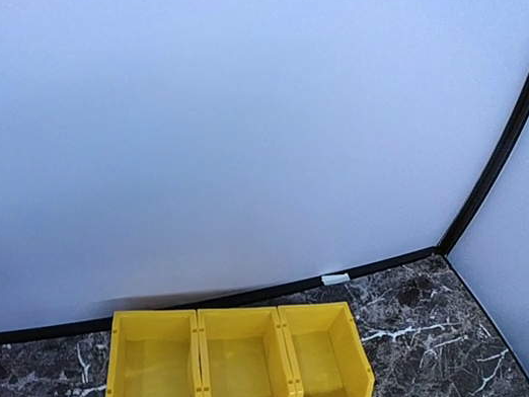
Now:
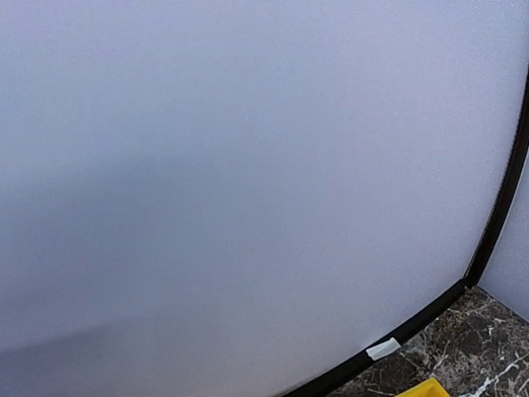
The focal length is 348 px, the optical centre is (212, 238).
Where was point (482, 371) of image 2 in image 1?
[409, 320]
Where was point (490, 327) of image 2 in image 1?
[435, 291]
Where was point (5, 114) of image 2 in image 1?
[97, 119]
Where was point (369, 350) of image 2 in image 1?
[324, 277]
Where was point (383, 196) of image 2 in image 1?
[326, 169]
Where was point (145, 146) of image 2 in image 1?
[163, 135]
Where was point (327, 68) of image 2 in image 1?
[276, 93]
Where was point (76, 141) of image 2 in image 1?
[130, 132]
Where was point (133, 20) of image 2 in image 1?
[158, 78]
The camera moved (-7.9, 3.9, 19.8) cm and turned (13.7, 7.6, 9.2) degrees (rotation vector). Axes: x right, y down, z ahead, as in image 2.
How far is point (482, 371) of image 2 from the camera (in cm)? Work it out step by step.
Same point in image 1: (409, 320)
Lens distortion: too large to triangulate
Estimated depth ≈ 39.7 cm
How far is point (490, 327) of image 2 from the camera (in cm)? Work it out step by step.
Same point in image 1: (435, 291)
Lens distortion: too large to triangulate
Estimated depth ≈ 47.6 cm
